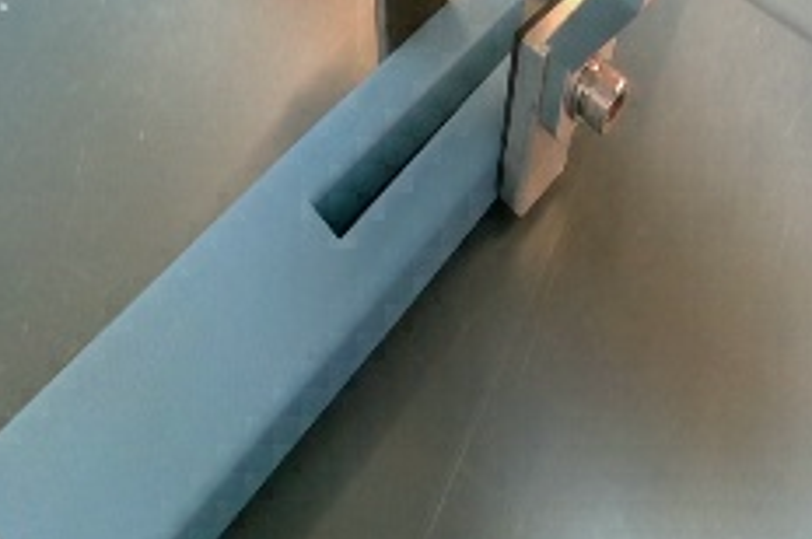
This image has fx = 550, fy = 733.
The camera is twelve centimetres above the table.
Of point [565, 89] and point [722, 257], point [722, 257] is lower.
